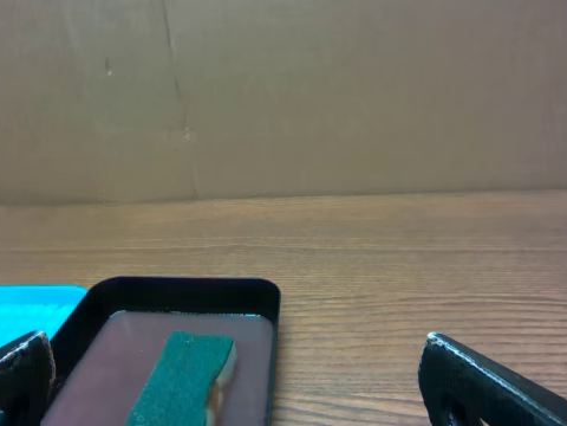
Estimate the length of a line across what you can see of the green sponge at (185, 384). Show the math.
True size ≈ 5.6 cm
Edge pixels: (153, 372), (222, 398)
Size in pixels = √((222 − 153)² + (398 − 372)²) = 74 px
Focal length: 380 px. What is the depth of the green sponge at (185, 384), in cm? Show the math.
Distance from the camera = focal length × true size / size in pixels = 380 × 5.6 / 74 = 28.8 cm
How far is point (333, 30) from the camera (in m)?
0.507
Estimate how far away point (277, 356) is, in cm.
32.8
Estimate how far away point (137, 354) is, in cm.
34.0
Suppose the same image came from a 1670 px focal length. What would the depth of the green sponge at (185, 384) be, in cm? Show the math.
Distance from the camera = focal length × true size / size in pixels = 1670 × 5.6 / 74 = 126.4 cm
